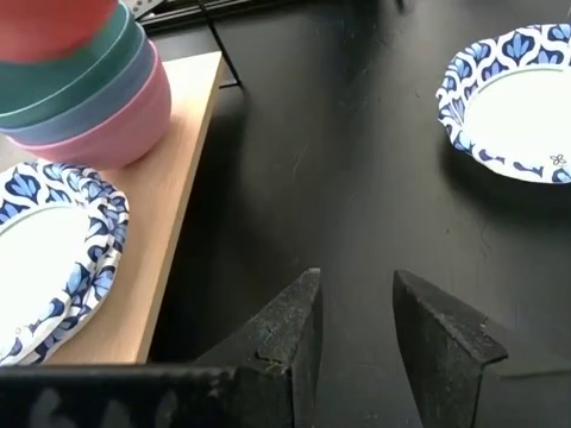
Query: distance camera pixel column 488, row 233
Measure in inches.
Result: 11.5 inches
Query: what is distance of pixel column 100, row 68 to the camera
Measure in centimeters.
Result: 30.2 centimeters
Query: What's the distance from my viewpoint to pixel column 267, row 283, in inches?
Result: 13.1 inches
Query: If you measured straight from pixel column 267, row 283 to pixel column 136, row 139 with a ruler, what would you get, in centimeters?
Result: 17.3 centimeters
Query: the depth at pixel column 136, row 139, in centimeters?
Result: 35.7 centimeters
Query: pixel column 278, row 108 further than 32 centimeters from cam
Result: yes
